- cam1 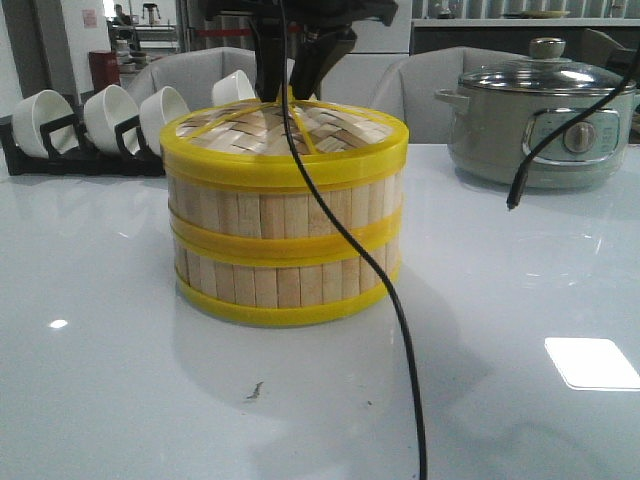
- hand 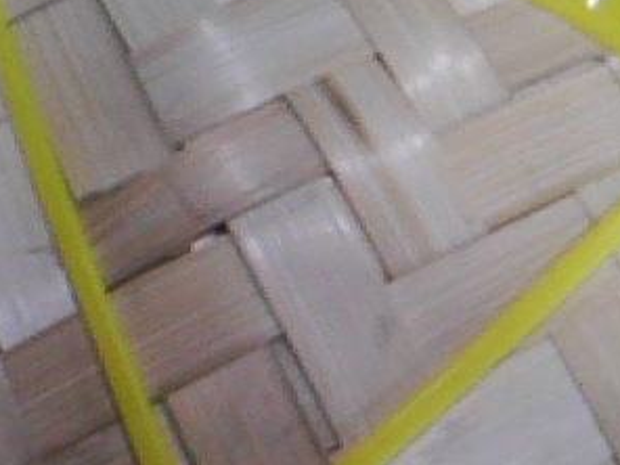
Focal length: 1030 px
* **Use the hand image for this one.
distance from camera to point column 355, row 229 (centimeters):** 13.7
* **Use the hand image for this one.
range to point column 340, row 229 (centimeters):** 13.6
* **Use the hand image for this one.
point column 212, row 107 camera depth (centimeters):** 14.0
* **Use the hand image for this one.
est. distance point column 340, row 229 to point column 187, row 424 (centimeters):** 3.2
